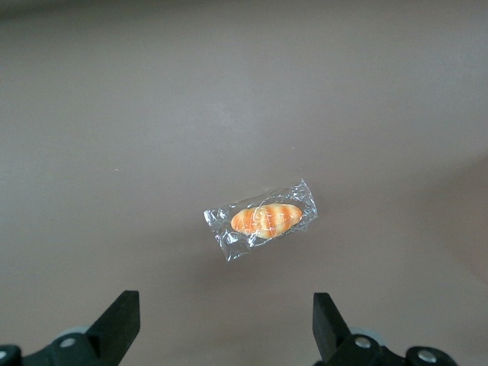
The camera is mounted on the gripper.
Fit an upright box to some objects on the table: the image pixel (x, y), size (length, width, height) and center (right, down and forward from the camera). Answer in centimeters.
1. plastic wrapped bread: [241, 227]; [20.5, 10.4, 2.6]; [3.9, 7.3, 56.5] cm

